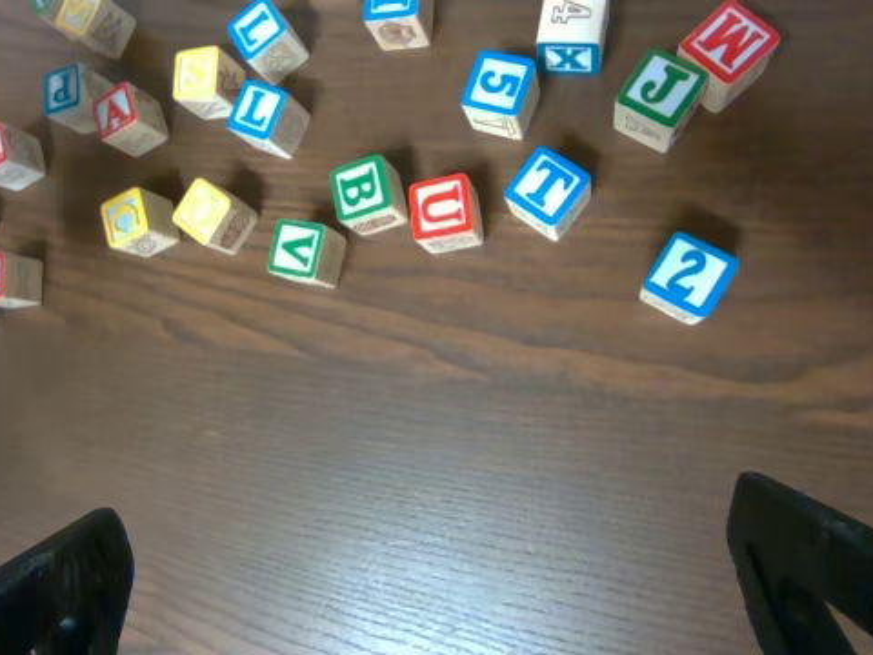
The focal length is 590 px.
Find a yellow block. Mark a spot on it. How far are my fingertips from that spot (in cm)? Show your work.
Where the fingertips would meet: at (407, 541), depth ≈ 9.5 cm
Yellow block: at (206, 202), depth ≈ 33.2 cm
Ahead = object depth − fingertip depth = 33.2 − 9.5 = 23.7 cm
Right of the fingertips ≈ -11.4 cm
Down from the fingertips ≈ -10.4 cm
Distance = √(ahead² + right² + down²) = √(23.7² + (-11.4)² + (-10.4)²) = 28.3 cm
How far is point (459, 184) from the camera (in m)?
0.29
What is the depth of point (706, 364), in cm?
27.5
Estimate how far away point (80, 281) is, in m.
0.39
